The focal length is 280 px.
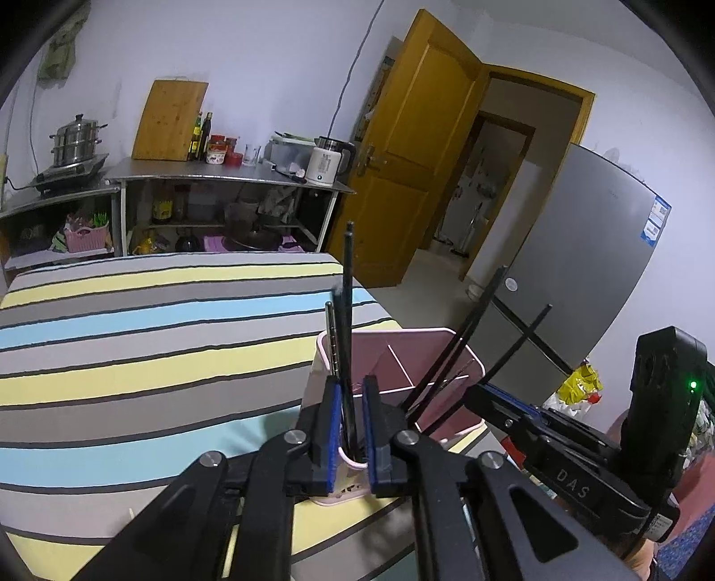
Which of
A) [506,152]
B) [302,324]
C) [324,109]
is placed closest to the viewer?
[302,324]

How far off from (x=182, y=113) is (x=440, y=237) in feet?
10.855

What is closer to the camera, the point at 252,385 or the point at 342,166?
the point at 252,385

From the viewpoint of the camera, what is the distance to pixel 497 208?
2518mm

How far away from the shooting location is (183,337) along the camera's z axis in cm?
31.1

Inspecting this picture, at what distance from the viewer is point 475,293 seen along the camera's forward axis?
267.5 centimetres

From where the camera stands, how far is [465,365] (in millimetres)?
247

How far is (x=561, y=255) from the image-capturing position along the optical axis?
0.803 m

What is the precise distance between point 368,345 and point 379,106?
1445 millimetres

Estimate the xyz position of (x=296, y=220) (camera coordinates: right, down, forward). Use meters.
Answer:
(-0.360, -0.574, 1.627)

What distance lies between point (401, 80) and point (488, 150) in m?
2.480

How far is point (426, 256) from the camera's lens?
3.234m

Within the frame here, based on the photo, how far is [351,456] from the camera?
16.3 cm

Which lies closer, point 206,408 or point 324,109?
point 206,408

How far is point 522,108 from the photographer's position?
1.926 m

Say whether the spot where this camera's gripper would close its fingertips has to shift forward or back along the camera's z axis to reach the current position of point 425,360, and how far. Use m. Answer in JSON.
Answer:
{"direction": "forward", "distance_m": 0.136}

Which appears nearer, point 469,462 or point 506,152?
point 469,462

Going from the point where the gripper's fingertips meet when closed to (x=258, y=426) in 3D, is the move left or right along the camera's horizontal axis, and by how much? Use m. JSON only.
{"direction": "left", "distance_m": 0.102}

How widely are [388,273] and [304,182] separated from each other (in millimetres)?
1134

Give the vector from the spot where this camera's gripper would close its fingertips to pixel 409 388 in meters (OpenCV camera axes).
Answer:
(0.043, 0.025, 0.078)

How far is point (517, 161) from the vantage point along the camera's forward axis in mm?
2181

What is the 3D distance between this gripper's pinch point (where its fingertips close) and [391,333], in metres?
0.108

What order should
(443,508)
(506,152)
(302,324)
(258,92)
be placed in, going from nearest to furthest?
1. (443,508)
2. (302,324)
3. (258,92)
4. (506,152)

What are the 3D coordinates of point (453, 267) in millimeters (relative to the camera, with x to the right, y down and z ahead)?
(1264, -576, 3304)

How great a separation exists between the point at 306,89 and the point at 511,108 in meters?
2.390

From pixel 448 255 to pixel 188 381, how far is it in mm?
3766

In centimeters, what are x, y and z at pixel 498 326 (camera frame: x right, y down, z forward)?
(61.5, 6.0, 105.8)
